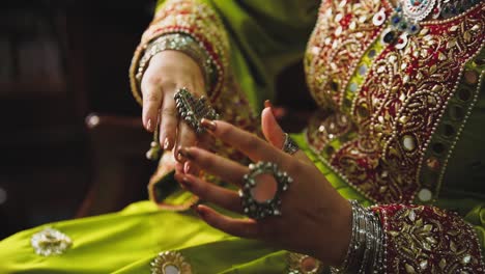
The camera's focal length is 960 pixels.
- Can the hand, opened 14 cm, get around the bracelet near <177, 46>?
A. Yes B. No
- A
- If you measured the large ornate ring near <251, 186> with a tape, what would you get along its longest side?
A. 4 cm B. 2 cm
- A
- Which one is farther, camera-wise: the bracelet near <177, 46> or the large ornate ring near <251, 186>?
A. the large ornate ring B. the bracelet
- B
